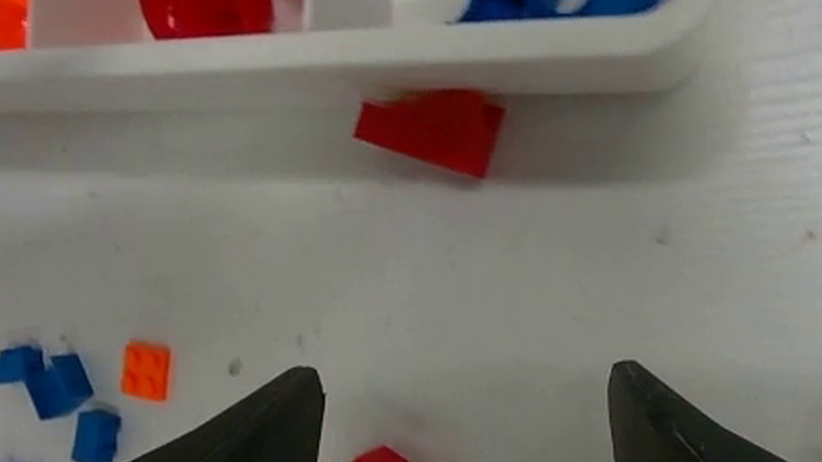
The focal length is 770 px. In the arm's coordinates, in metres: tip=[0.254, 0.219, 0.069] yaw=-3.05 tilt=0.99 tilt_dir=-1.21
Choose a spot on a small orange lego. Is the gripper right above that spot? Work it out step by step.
Small orange lego: at (146, 362)
Where the gripper would land: (541, 368)
Error right in the picture ≈ -0.127 m
Error up in the picture ≈ 0.001 m
Picture right, in the arm's axes = (cos(yaw), sin(yaw)) = (cos(-3.05), sin(-3.05)) = (-0.996, -0.091)
Picture up, in the arm's axes = (-sin(yaw), cos(yaw)) = (0.091, -0.996)
Move = error right · picture right + error up · picture up = -0.127 · (-0.996, -0.091) + 0.001 · (0.091, -0.996) = (0.127, 0.011) m
New position = tip + move = (0.254, 0.219) + (0.127, 0.011) = (0.381, 0.230) m
Length of the move = √(0.127² + 0.011²) = 0.127 m
Lined up (within 0.02 m)? 0.127 ≥ 0.02, so no
